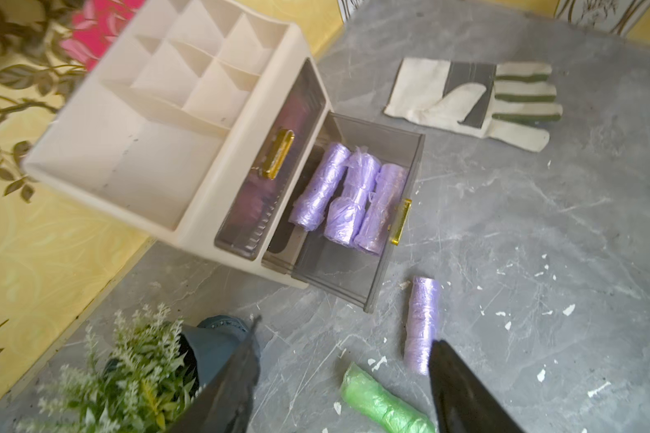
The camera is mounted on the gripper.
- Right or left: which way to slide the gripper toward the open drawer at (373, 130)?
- My answer: right.
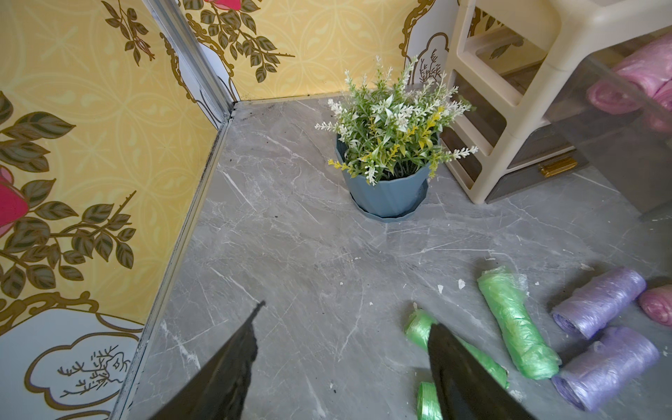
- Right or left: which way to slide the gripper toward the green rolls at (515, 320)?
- My answer: right.
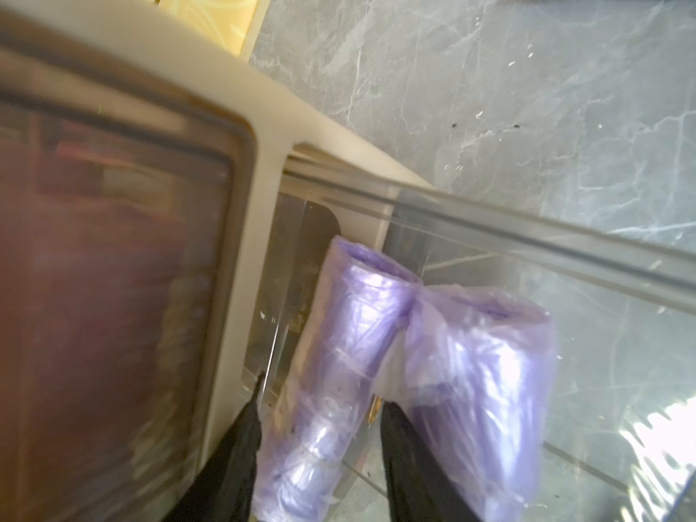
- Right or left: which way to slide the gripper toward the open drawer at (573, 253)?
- My answer: right.
